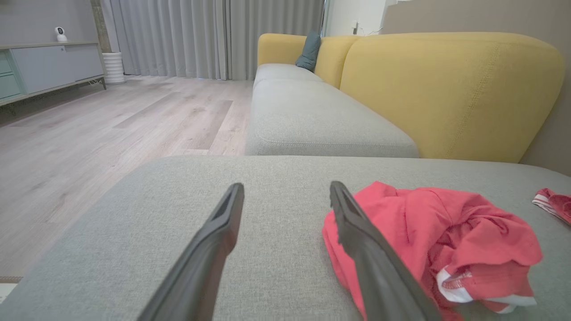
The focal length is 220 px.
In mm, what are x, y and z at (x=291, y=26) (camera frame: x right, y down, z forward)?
(94, -2210, 3287)

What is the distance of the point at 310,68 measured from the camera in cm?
230.1

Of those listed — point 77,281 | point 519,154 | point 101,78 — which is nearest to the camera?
point 77,281

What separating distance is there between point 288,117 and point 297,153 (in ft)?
0.56

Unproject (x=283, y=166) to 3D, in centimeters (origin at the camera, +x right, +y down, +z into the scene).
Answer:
(-0.3, -0.6, 43.1)

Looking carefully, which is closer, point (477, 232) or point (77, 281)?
point (477, 232)

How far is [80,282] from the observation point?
0.21m

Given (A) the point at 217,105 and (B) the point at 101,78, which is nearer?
(A) the point at 217,105

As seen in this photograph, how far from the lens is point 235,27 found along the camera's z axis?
10.565 feet

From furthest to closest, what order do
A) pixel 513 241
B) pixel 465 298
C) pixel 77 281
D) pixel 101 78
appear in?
pixel 101 78, pixel 77 281, pixel 513 241, pixel 465 298

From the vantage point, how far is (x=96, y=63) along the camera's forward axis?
2266 mm

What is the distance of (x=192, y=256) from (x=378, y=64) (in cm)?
124.4

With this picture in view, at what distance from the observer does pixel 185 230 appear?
10.79 inches

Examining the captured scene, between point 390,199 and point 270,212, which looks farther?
point 270,212

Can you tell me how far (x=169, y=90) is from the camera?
259.9 centimetres

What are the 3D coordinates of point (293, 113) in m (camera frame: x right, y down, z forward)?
(0.029, -0.206, 0.783)

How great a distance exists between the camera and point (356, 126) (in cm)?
73.0

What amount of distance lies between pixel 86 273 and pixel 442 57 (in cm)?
97.6

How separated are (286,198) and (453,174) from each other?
360mm

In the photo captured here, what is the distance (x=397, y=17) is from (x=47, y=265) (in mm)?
1941

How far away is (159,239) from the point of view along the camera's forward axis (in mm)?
262

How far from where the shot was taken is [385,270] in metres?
0.06

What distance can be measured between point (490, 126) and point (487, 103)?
77mm
